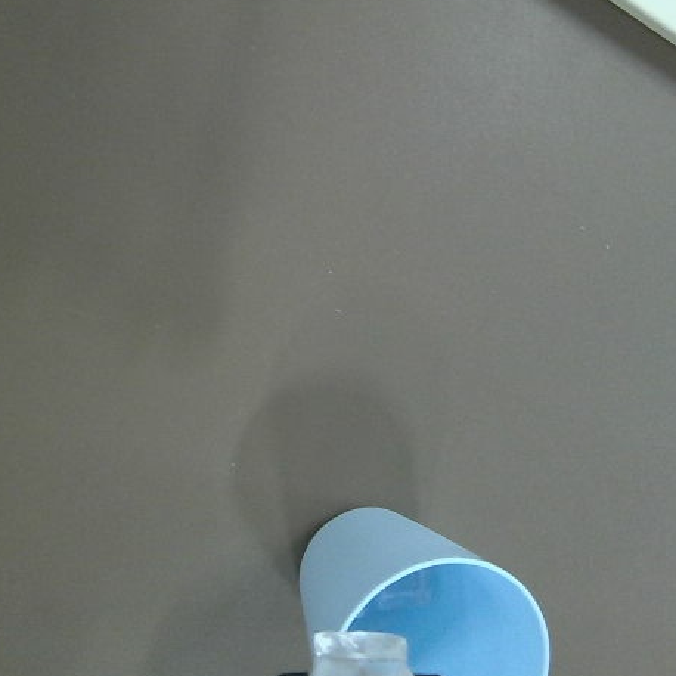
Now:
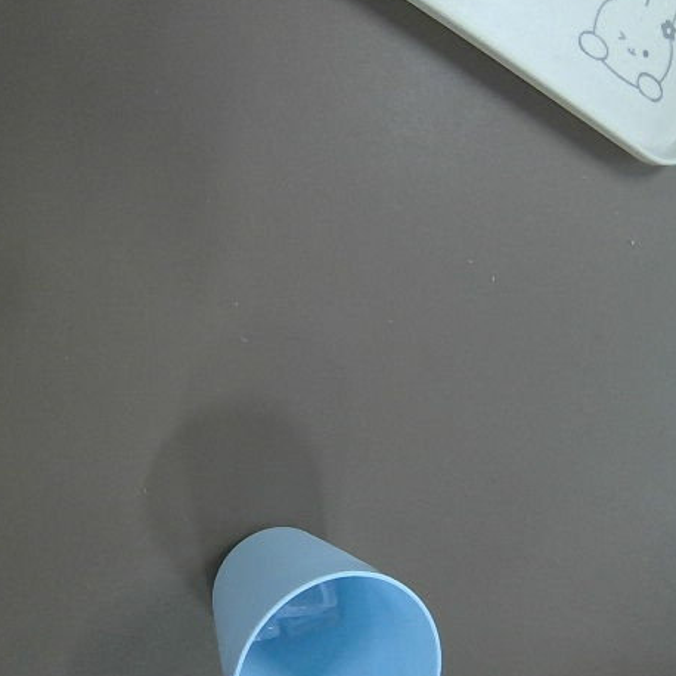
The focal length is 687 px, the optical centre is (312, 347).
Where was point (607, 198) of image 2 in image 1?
out of view
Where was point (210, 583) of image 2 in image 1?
[297, 561]
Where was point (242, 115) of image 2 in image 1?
[340, 71]
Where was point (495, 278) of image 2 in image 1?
[609, 247]
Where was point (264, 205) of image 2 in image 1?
[361, 167]
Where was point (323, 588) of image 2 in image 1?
[422, 573]
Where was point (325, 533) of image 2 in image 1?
[418, 515]
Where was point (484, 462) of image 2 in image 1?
[591, 447]
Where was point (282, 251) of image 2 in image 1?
[379, 216]
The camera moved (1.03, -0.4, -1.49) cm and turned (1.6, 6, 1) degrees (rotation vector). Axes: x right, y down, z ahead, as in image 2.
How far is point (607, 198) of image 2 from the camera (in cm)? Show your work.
Match in image 1: out of view, so can't triangulate
Depth: about 36.0 cm
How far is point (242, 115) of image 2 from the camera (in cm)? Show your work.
Match in image 1: (340, 71)
Lens distortion: small
With the camera's turn undone = (340, 71) rotated by (-1.6, -6, -1) degrees = (263, 93)
Disparity in y = 93 - 115 = -22 px
Pixels from centre = 93 - 347 = -254 px
Depth = (focal length * move down - pixels from centre * move ahead) / disparity = (687 * (-0.4) - (-254) * (-1.49)) / (-22) = (-274.8 - 378.46) / (-22) = -653.26 / (-22) = 29.7 cm
